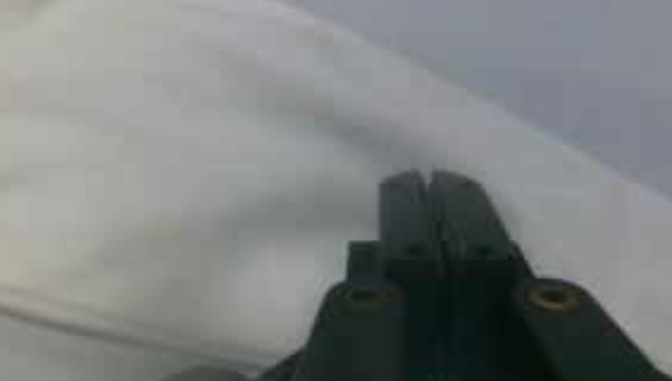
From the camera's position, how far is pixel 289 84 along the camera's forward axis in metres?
0.117

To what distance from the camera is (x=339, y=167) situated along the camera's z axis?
4.11 inches

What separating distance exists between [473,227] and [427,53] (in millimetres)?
85

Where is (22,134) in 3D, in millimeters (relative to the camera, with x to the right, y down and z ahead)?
(-75, -14, 132)

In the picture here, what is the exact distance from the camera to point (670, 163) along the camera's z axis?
0.431 ft

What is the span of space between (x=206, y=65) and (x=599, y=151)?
107 millimetres

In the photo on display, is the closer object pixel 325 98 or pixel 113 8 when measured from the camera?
pixel 325 98

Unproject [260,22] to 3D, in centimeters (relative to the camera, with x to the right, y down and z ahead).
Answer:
(-2.0, -4.7, 14.6)

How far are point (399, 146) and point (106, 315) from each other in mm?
70

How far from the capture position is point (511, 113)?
14.1 cm

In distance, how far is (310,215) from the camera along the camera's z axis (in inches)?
3.87

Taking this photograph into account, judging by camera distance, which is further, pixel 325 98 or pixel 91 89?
pixel 91 89

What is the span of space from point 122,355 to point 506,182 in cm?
8.7

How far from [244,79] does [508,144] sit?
6.9cm

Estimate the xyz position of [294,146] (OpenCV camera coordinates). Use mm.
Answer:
(-8, -9, 108)

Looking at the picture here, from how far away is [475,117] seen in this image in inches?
5.43

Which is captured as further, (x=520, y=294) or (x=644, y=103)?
(x=644, y=103)

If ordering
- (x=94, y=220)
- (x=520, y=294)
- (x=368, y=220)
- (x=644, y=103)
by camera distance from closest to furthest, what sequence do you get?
(x=520, y=294)
(x=368, y=220)
(x=94, y=220)
(x=644, y=103)

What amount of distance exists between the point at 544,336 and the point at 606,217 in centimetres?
6.4

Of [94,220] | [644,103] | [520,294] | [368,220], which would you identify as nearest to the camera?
[520,294]

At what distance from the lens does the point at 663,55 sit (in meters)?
0.152

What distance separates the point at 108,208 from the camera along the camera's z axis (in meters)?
0.120

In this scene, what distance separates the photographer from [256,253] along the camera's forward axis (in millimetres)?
95
